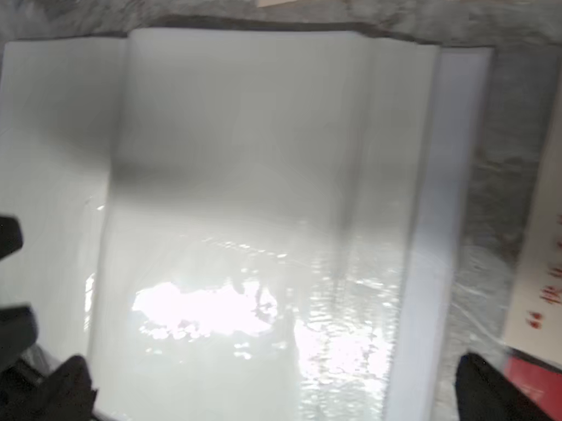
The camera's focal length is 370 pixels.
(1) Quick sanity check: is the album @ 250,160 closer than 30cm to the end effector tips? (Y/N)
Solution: Y
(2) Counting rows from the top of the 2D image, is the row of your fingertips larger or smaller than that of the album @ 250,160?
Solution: larger
